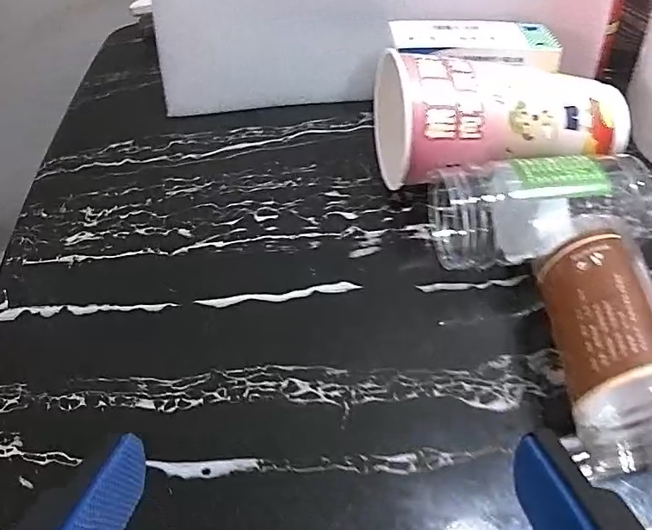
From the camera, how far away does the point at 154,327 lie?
11.59 inches

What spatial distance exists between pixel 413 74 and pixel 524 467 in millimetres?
238

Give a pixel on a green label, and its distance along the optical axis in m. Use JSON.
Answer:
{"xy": [570, 177], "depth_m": 0.267}

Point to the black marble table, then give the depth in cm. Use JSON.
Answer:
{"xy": [212, 350], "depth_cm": 28.3}

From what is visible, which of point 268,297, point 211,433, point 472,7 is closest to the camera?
point 211,433

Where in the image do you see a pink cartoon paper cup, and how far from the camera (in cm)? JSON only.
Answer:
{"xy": [496, 126], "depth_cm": 29.5}

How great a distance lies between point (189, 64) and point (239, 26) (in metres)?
0.051

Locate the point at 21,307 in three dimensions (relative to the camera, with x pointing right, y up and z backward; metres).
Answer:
(-0.202, -0.027, -0.309)

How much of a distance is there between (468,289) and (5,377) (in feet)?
0.934

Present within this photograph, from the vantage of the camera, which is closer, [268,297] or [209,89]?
[268,297]

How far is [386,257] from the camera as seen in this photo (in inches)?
12.43

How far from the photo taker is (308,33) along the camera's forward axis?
0.373 meters

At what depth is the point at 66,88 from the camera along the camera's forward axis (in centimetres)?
61.5

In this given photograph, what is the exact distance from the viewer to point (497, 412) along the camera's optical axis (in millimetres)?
251

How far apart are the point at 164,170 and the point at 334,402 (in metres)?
0.222

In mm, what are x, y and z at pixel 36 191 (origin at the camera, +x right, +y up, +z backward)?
(-233, 60, -379)

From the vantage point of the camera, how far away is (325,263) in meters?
0.315

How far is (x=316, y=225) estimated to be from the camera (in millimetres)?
334

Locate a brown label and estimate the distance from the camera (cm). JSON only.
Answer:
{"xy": [608, 341], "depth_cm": 21.0}

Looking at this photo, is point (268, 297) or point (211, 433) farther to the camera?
point (268, 297)

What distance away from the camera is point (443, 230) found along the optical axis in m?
0.287
